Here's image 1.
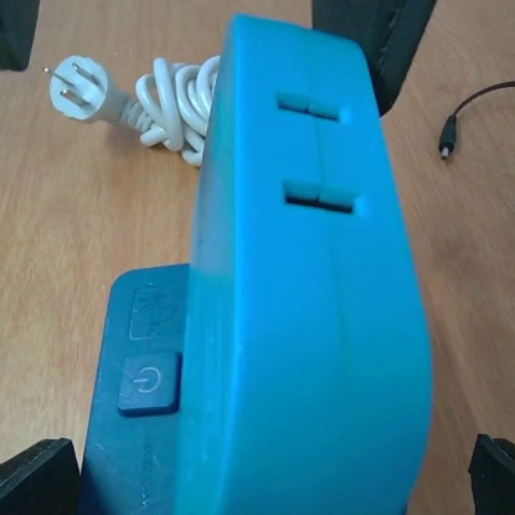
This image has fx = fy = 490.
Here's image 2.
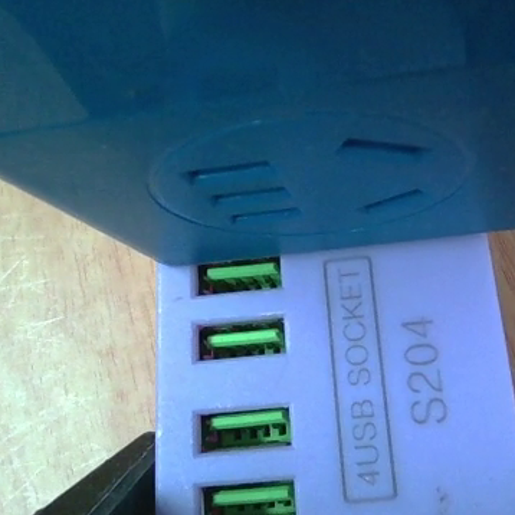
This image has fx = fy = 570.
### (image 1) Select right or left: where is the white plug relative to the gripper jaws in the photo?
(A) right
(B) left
B

